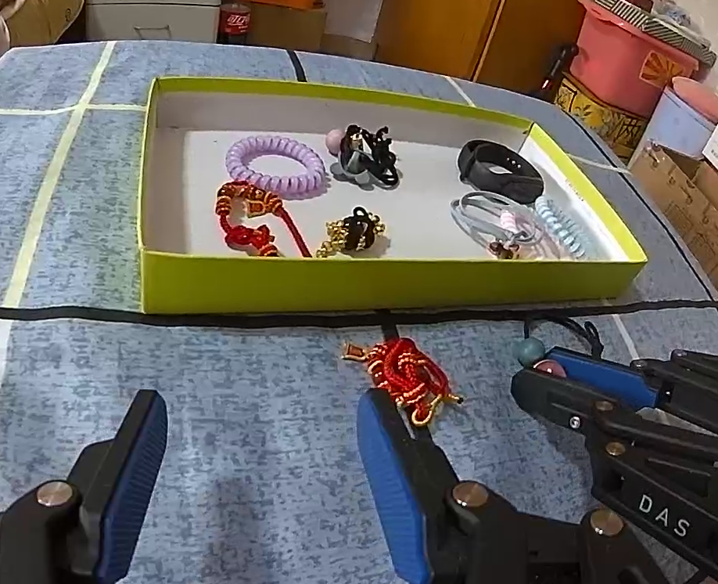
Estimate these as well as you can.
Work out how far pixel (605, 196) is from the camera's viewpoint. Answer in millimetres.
367 millimetres.

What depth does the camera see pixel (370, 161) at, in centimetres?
26.0 centimetres.

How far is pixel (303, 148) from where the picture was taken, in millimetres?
260 millimetres.

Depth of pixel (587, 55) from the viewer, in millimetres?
965 millimetres.

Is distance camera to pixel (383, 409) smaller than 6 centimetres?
No.

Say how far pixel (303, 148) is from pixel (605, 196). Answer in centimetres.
26.6 centimetres.

